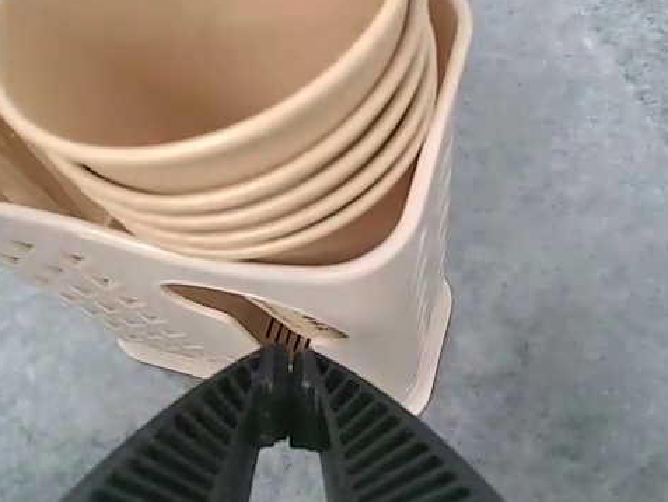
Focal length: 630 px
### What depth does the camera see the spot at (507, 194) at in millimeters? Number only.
295

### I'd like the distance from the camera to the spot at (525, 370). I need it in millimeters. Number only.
258

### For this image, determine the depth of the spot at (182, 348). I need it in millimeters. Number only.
236

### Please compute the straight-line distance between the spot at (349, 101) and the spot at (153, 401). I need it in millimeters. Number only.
217

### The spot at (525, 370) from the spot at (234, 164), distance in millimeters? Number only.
198

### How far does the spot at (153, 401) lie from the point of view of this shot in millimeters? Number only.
275

